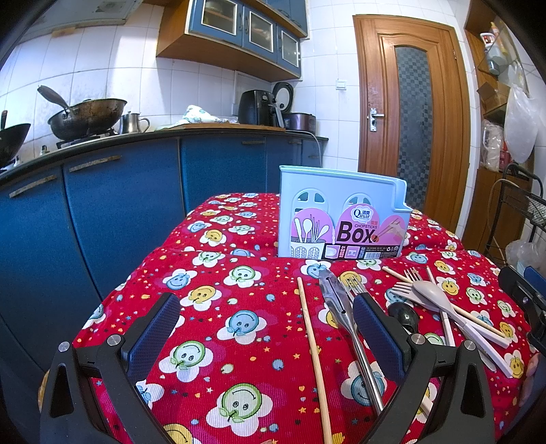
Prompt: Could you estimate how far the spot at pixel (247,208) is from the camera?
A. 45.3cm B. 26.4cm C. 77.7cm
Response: A.

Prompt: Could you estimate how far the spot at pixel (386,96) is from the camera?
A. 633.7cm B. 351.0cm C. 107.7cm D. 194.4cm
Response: C.

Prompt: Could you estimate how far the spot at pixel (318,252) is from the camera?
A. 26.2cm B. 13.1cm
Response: A.

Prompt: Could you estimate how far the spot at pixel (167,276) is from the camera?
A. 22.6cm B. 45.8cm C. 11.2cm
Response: A.

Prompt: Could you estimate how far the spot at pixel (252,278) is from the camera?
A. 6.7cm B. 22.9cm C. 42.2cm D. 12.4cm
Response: B.

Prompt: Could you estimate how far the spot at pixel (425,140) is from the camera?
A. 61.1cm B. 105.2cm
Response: B.

